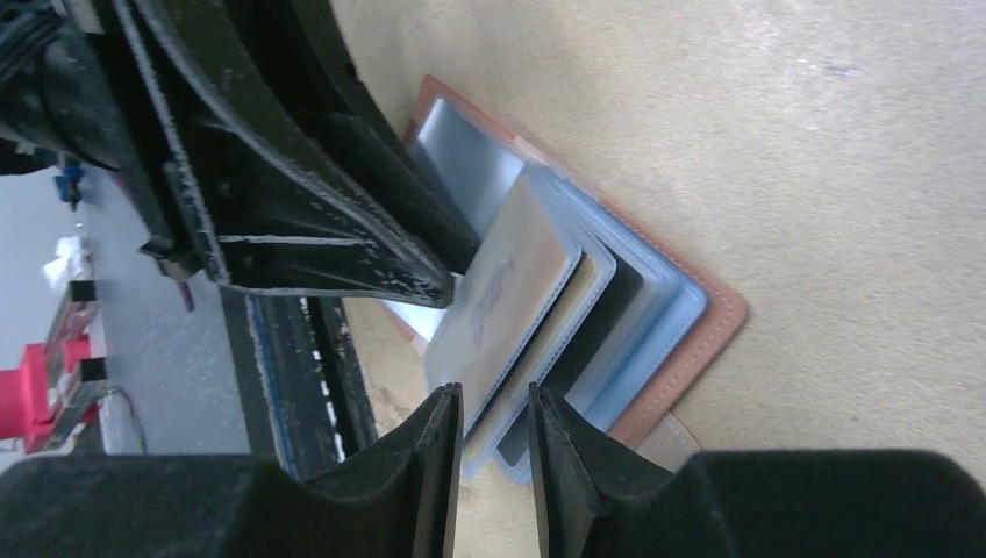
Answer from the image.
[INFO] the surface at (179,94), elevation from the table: 10 centimeters
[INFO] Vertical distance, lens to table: 15 centimeters
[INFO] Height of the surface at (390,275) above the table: 4 centimeters
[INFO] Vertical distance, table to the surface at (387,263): 4 centimeters
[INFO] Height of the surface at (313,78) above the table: 6 centimeters
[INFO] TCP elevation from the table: 4 centimeters
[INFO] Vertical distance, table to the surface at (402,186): 3 centimeters
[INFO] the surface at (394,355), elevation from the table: 0 centimeters
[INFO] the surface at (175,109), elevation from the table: 10 centimeters
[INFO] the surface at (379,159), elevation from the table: 4 centimeters
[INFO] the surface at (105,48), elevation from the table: 12 centimeters
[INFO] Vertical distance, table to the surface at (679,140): 0 centimeters
